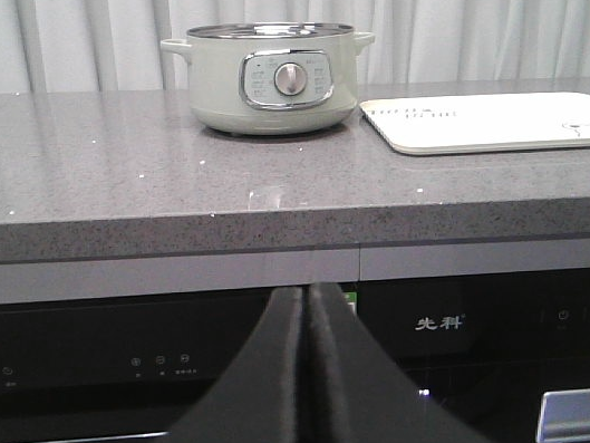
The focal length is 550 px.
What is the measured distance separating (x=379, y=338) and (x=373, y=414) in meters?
0.544

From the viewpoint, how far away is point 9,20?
1041 mm

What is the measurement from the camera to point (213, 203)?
53.7 centimetres

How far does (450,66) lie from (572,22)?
10.06 inches

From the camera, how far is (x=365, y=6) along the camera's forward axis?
1.061 m

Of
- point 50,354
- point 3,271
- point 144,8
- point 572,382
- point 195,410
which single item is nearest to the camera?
point 195,410

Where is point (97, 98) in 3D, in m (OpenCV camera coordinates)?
(-0.365, -0.228, 1.022)

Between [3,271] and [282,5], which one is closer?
[3,271]

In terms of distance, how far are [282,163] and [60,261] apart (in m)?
0.257

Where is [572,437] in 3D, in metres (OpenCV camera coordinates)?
(0.325, 0.252, 0.668)

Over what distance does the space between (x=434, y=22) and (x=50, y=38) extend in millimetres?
744

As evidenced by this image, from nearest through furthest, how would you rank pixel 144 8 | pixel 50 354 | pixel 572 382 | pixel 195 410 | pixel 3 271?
pixel 195 410, pixel 3 271, pixel 50 354, pixel 572 382, pixel 144 8

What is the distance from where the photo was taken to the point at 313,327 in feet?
0.343

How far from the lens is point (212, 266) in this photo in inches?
21.47

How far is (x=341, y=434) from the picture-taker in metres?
0.070

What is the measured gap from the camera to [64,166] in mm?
652

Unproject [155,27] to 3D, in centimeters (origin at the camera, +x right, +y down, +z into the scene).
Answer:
(-27.1, -37.8, 106.1)

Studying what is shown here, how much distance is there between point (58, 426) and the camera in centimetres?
59.8

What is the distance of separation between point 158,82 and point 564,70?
833 millimetres

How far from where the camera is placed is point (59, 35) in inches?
41.40

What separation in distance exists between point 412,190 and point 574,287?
202 mm

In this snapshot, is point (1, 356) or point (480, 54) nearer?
point (1, 356)

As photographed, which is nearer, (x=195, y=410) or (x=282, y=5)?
(x=195, y=410)
